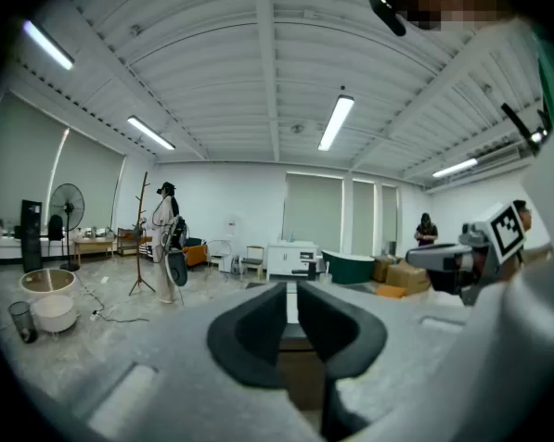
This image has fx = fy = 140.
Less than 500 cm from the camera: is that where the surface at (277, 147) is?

yes

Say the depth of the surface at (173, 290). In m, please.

Around 1.557 m.

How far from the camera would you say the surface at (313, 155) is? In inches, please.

The surface at (313, 155) sits about 119.6 in away.

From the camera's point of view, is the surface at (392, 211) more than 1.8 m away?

yes

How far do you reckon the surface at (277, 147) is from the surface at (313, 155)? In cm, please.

The distance is about 99.6 cm.

